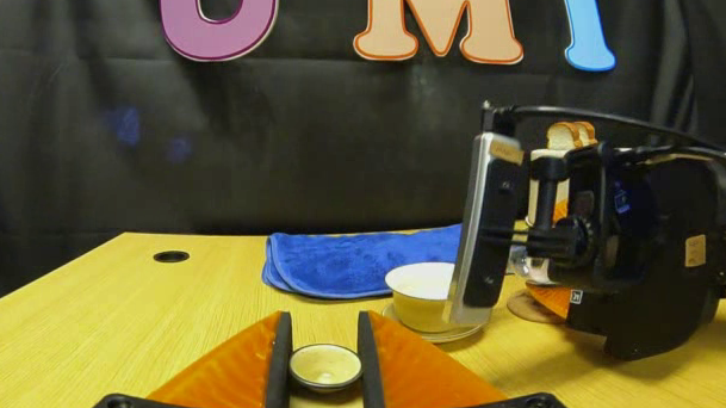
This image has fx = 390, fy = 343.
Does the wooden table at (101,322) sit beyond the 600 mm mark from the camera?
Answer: nope
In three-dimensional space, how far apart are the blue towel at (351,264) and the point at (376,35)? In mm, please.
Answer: About 431 mm apart.
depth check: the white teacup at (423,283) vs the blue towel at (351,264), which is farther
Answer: The blue towel is farther.
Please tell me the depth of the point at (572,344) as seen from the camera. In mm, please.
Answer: I'd estimate 270 mm.
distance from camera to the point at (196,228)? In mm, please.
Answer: Roughly 631 mm.
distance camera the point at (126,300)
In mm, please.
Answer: It's about 337 mm away.
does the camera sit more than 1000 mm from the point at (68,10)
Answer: nope
